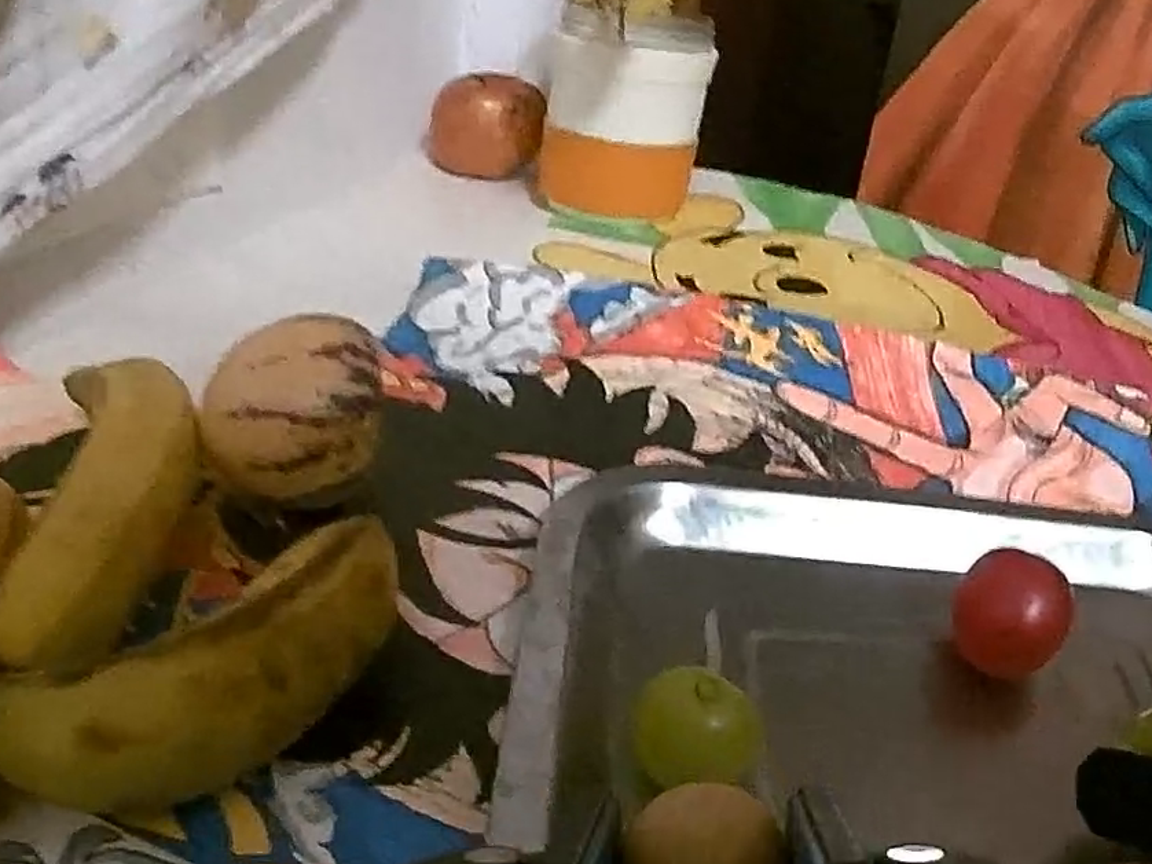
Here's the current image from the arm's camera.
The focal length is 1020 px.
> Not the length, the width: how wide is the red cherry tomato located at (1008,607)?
29 mm
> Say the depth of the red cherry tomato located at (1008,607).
232 mm
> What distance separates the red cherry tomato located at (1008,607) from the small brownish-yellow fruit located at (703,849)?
125 mm
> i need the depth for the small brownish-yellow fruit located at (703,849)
134 mm
